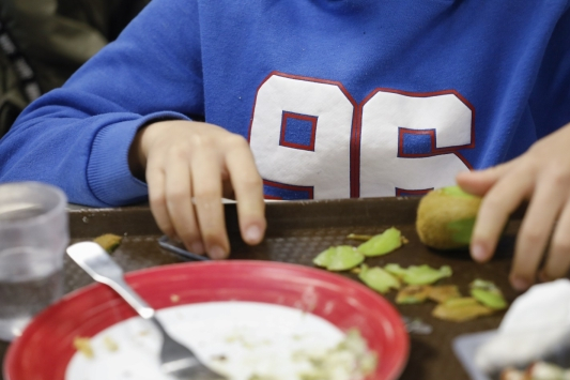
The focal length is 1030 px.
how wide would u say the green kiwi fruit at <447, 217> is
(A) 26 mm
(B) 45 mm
B

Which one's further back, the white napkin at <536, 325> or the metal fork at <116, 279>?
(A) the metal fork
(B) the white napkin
A

